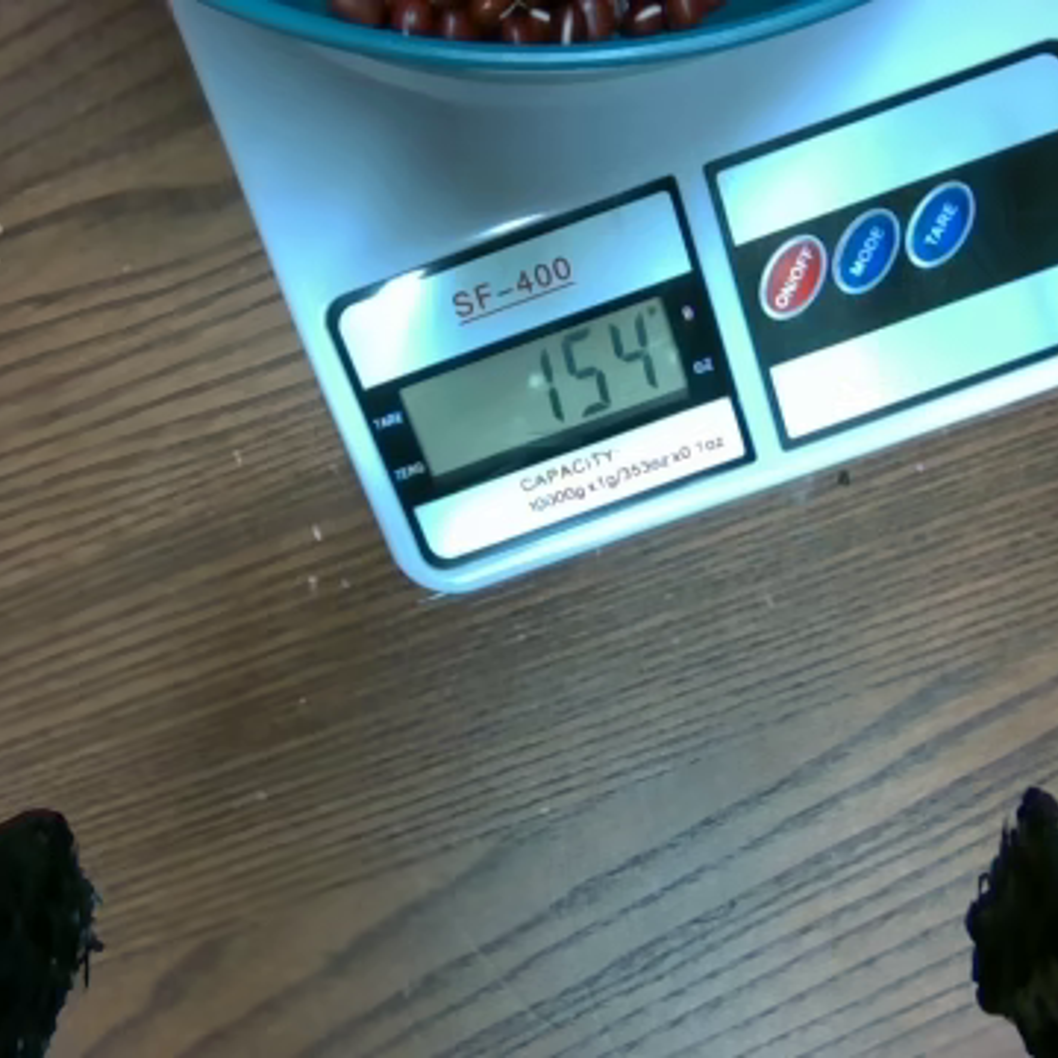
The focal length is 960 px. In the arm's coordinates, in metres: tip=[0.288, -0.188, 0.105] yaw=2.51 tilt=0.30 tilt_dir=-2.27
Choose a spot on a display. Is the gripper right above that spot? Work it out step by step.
Display: pixel (598, 368)
Spot straight below the gripper: (538, 604)
Gap right in the picture: about 0.011 m
Gap up in the picture: about 0.050 m
Picture right, in the arm's axes = (cos(yaw), sin(yaw)) = (cos(2.51), sin(2.51)) = (-0.807, 0.590)
Picture up, in the arm's axes = (-sin(yaw), cos(yaw)) = (-0.590, -0.807)
Move = gap right * picture right + gap up * picture up = 0.011 * (-0.807, 0.590) + 0.050 * (-0.590, -0.807) = (-0.038, -0.034) m
New position = tip + move = (0.288, -0.188) + (-0.038, -0.034) = (0.250, -0.222) m
Distance to move = sqrt((-0.038)^2 + (-0.034)^2) = 0.051 m
Lined up (within 0.02 m)? 0.051 >= 0.02, so no
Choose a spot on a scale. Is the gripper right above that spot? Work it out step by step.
Scale: pixel (662, 280)
Spot straight below the gripper: (538, 604)
Gap right in the picture: about 0.023 m
Gap up in the picture: about 0.067 m
Picture right, in the arm's axes = (cos(yaw), sin(yaw)) = (cos(2.51), sin(2.51)) = (-0.807, 0.590)
Picture up, in the arm's axes = (-sin(yaw), cos(yaw)) = (-0.590, -0.807)
Move = gap right * picture right + gap up * picture up = 0.023 * (-0.807, 0.590) + 0.067 * (-0.590, -0.807) = (-0.058, -0.040) m
New position = tip + move = (0.288, -0.188) + (-0.058, -0.040) = (0.230, -0.228) m
Distance to move = sqrt((-0.058)^2 + (-0.040)^2) = 0.070 m
Lined up (within 0.02 m)? 0.070 >= 0.02, so no
